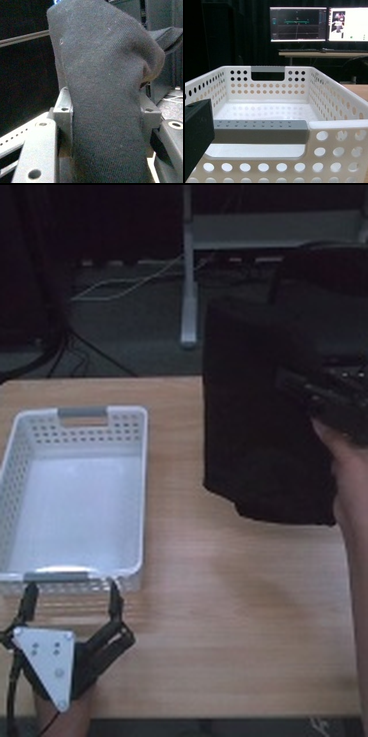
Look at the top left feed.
Euclidean distance the fabric @ <104, 95> to the surface at <25, 109> (mm)	1291
d(the surface at <43, 46>, the surface at <168, 148>) (mm)	1332
depth to the fabric @ <104, 95> (mm)	76
